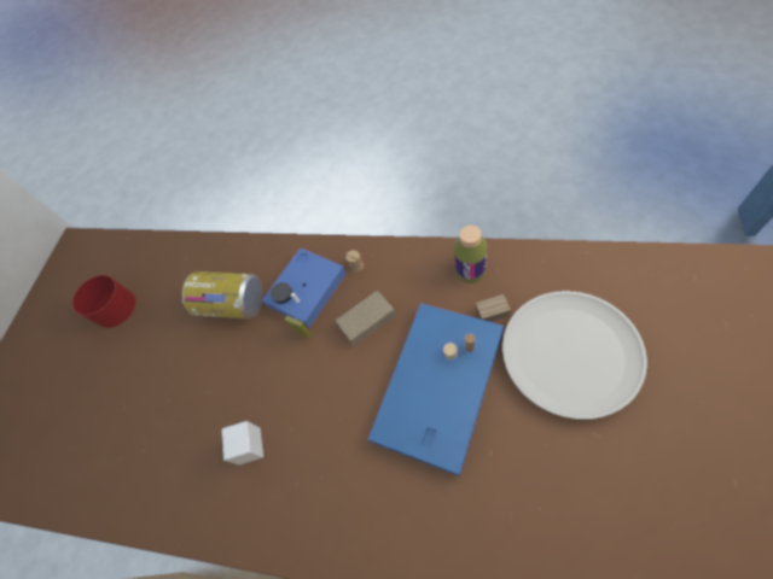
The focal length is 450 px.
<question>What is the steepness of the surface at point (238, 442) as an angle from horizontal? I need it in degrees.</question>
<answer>0</answer>
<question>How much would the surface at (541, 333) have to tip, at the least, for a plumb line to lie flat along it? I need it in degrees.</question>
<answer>90</answer>
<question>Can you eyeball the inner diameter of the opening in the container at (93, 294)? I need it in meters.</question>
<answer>0.077</answer>
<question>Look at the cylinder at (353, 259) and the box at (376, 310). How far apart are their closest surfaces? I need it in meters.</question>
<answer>0.066</answer>
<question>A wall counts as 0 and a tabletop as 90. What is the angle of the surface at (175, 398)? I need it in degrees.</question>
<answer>90</answer>
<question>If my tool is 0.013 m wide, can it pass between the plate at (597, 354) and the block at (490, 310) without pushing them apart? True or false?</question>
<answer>false</answer>
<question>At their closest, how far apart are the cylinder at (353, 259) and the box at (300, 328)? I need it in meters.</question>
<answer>0.131</answer>
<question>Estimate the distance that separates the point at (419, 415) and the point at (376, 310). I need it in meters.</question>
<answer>0.177</answer>
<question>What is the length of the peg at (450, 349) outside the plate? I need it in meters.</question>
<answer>0.018</answer>
